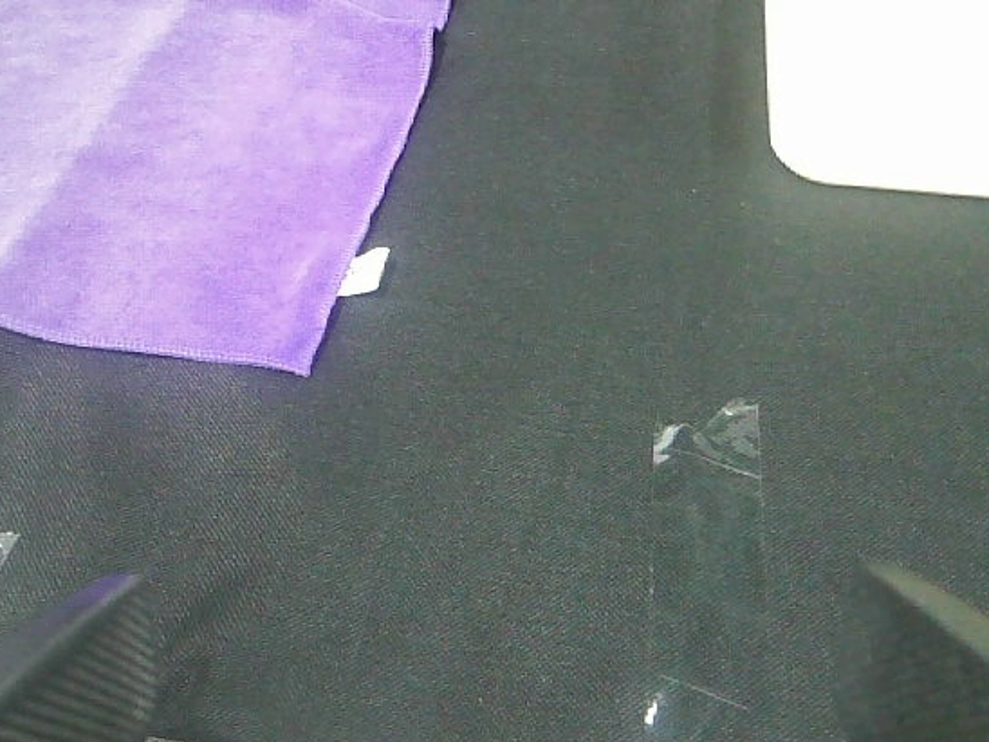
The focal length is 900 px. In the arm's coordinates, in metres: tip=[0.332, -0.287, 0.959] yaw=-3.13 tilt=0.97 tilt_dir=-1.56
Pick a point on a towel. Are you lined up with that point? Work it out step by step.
Towel: pixel (154, 176)
Going straight down, the gripper lands: below the picture
Gap right in the picture ≈ -0.171 m
Gap up in the picture ≈ 0.332 m
Picture right, in the arm's axes = (cos(yaw), sin(yaw)) = (cos(-3.13), sin(-3.13)) = (-1.000, -0.012)
Picture up, in the arm's axes = (-sin(yaw), cos(yaw)) = (0.012, -1.000)
Move = gap right * picture right + gap up * picture up = -0.171 * (-1.000, -0.012) + 0.332 * (0.012, -1.000) = (0.175, -0.330) m
New position = tip + move = (0.332, -0.287) + (0.175, -0.330) = (0.507, -0.617) m
Length of the move = sqrt(0.175^2 + (-0.330)^2) = 0.374 m
Lined up (within 0.02 m)? 0.374 >= 0.02, so no
